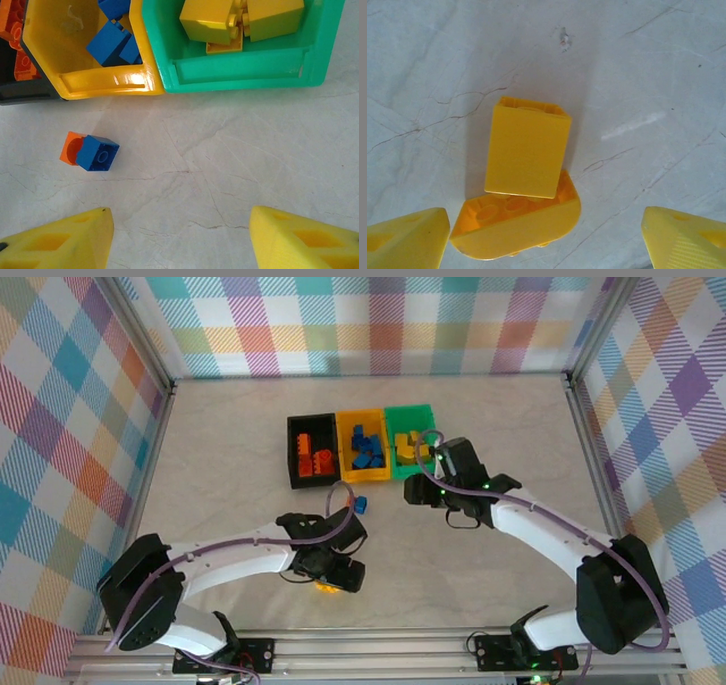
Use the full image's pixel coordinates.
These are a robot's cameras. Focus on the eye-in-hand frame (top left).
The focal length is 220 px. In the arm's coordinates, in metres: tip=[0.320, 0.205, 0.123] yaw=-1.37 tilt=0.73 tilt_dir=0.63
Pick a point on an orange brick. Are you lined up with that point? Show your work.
Orange brick: pixel (70, 147)
Spot straight below the gripper: (222, 197)
Error right in the picture ≈ -0.148 m
Error up in the picture ≈ 0.049 m
Picture right, in the arm's axes = (cos(yaw), sin(yaw)) = (cos(-1.37), sin(-1.37)) = (0.199, -0.980)
Picture up, in the arm's axes = (-sin(yaw), cos(yaw)) = (0.980, 0.199)
Move = error right × picture right + error up × picture up = -0.148 × (0.199, -0.980) + 0.049 × (0.980, 0.199) = (0.019, 0.155) m
Goal = tip + move = (0.320, 0.205) + (0.019, 0.155) = (0.339, 0.360) m
Length of the move = √(0.019² + 0.155²) = 0.156 m
Lined up (within 0.02 m)? 0.156 ≥ 0.02, so no
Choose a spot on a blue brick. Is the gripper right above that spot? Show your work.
Blue brick: pixel (98, 153)
Spot straight below the gripper: (222, 197)
Error right in the picture ≈ -0.117 m
Error up in the picture ≈ 0.042 m
Picture right, in the arm's axes = (cos(yaw), sin(yaw)) = (cos(-1.37), sin(-1.37)) = (0.199, -0.980)
Picture up, in the arm's axes = (-sin(yaw), cos(yaw)) = (0.980, 0.199)
Move = error right × picture right + error up × picture up = -0.117 × (0.199, -0.980) + 0.042 × (0.980, 0.199) = (0.018, 0.123) m
Goal = tip + move = (0.320, 0.205) + (0.018, 0.123) = (0.338, 0.328) m
Length of the move = √(0.018² + 0.123²) = 0.124 m
Lined up (within 0.02 m)? 0.124 ≥ 0.02, so no
